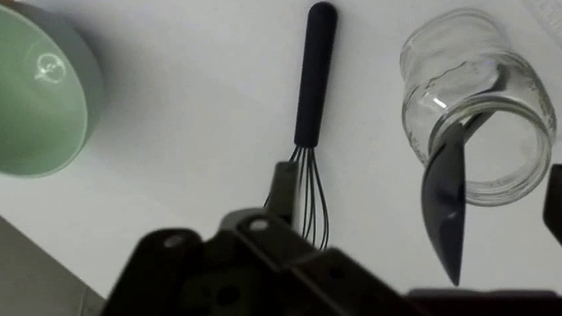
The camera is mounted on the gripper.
In this image, is point (16, 274) over 20 in away from the camera?
[A] Yes [B] No
A
Find the distance between point (215, 251) and the camera.
[A] 2.2 in [B] 4.7 in
B
How far away from the viewer does point (372, 93) sit?
[A] 30.0 in [B] 16.8 in
B
From the camera, how far is point (270, 237)?
[A] 2.9 in [B] 4.5 in
B
Can you tell if point (315, 263) is closer to the camera than point (384, 59)?
[A] No [B] Yes
B
I'd like the distance from the camera to point (74, 221).
[A] 11.8 in [B] 22.6 in
B
Say how far point (215, 251) is from point (16, 274).
[A] 40.6 in [B] 22.9 in
A
